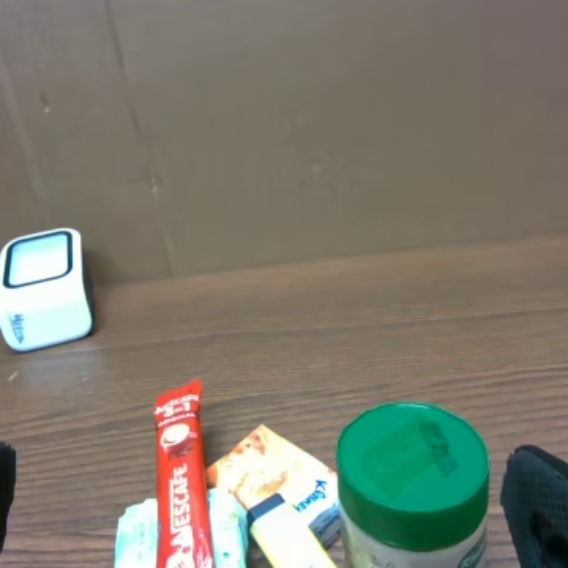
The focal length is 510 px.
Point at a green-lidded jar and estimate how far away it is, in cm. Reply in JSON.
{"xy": [411, 452], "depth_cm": 22.0}
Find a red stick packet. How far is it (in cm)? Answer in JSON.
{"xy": [182, 497], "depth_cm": 26.8}
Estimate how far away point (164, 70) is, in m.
0.545
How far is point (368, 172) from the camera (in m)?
0.577
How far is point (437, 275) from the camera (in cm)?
54.0
